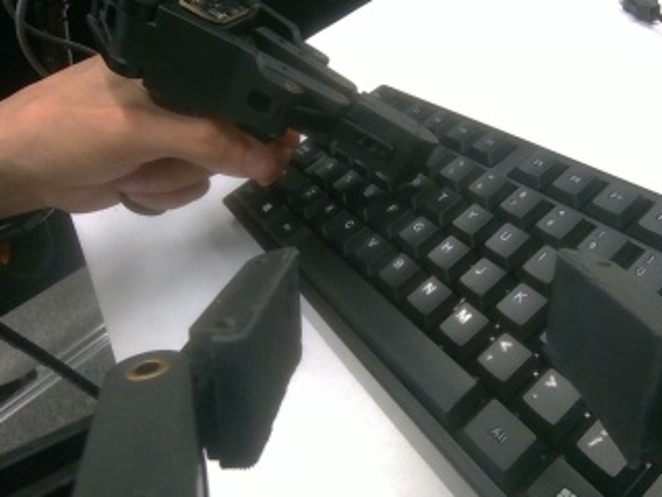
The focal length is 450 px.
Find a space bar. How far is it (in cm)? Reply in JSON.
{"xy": [431, 375], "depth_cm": 15.2}
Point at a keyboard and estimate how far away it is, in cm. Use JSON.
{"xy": [429, 251], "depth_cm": 19.1}
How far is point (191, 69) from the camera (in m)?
0.165
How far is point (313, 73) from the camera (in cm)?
19.6
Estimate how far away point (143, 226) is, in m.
0.293
